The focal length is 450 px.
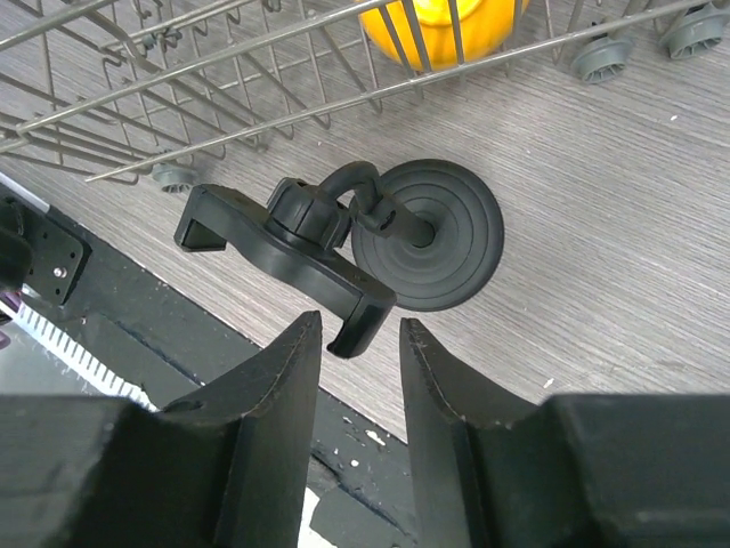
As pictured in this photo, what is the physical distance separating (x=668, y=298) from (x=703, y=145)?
10.0cm

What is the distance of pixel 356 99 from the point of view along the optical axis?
26.6 cm

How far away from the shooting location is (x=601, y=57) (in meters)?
0.273

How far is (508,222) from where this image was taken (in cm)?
31.9

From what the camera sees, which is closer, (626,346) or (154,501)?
(154,501)

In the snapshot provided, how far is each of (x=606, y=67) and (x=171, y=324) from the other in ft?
1.296

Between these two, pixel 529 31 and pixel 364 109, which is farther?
pixel 364 109

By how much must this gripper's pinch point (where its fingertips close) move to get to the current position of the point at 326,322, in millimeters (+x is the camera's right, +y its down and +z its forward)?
(-29, 21, 210)

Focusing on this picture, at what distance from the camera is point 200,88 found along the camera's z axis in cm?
38.6

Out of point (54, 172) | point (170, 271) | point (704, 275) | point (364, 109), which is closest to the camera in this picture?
point (704, 275)

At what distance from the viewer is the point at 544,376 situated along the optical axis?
0.313 meters

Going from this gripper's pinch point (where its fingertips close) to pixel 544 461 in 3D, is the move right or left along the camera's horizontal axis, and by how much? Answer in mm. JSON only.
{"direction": "right", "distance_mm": 17}

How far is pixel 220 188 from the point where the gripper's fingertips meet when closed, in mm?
67

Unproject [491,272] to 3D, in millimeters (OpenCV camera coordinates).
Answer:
(88, -1, 316)

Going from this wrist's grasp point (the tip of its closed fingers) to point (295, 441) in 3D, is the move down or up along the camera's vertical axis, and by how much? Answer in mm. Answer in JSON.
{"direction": "down", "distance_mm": 19}

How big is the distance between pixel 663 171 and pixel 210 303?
360 mm

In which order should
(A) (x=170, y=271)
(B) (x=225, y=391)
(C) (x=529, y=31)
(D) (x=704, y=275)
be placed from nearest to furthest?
(B) (x=225, y=391), (D) (x=704, y=275), (C) (x=529, y=31), (A) (x=170, y=271)

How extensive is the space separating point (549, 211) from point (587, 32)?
114mm

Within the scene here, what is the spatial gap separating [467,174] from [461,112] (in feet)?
0.159

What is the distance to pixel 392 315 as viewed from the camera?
345 mm

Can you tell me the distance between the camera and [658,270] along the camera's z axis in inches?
11.50

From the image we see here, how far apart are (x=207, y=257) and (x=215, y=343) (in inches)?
2.96

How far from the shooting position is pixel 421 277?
12.87 inches

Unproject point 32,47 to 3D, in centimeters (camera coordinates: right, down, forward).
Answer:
(-33.9, -22.9, 45.0)

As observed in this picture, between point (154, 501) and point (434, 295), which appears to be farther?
point (434, 295)

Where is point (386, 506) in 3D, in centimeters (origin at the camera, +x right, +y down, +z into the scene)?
(1.5, 18.1, 34.6)

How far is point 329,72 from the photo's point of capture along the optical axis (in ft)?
1.160
